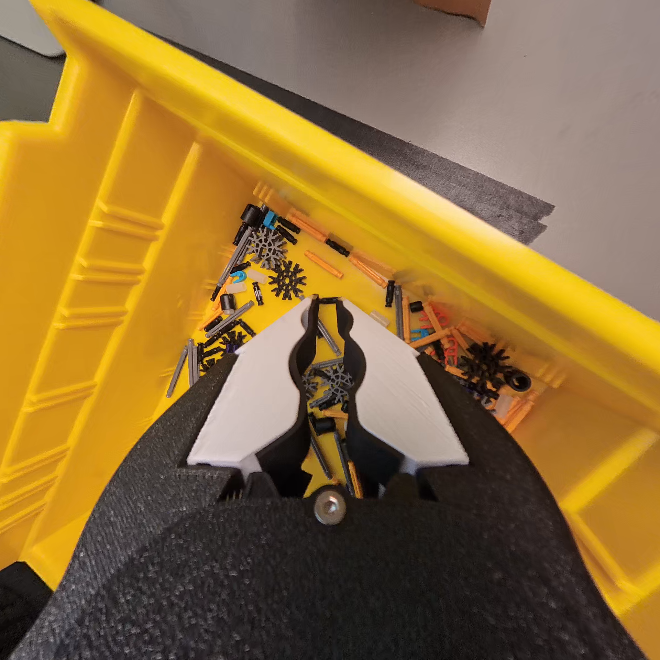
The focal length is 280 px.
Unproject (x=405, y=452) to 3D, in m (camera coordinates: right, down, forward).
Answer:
(0.018, 0.029, 0.066)

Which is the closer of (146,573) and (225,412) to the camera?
(146,573)

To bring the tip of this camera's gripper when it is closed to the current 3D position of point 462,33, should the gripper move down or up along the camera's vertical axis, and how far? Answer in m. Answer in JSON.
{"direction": "up", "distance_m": 0.124}

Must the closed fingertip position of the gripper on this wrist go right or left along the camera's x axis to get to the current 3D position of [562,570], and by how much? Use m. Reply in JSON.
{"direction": "right", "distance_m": 0.040}

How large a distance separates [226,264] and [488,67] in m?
0.165

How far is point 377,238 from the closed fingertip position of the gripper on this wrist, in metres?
0.071

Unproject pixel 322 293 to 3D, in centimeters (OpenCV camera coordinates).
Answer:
(-0.4, -2.1, 15.9)

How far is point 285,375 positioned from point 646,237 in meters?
0.166

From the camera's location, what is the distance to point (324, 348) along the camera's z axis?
16.2 centimetres

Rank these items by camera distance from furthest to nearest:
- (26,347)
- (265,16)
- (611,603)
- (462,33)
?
(265,16)
(462,33)
(26,347)
(611,603)

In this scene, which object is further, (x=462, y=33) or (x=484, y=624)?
(x=462, y=33)

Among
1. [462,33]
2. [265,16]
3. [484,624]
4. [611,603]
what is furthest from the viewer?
[265,16]

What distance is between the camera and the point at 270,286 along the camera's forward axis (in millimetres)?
167

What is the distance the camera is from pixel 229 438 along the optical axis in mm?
68

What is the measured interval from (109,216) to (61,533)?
0.225 metres

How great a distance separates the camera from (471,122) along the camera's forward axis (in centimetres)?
13.3

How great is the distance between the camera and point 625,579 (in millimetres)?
75

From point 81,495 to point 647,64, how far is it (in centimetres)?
38.5

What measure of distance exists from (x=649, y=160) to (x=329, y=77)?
6.01 inches

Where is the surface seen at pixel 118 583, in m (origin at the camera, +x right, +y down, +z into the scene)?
(-0.033, 0.039, 0.043)

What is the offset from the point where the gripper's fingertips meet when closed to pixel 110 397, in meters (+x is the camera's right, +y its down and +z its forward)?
(-0.126, 0.053, 0.007)

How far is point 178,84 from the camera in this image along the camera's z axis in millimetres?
63

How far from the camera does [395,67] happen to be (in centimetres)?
13.9

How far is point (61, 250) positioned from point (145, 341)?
0.220 ft

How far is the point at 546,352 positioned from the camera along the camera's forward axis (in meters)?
0.090

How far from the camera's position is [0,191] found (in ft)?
0.257
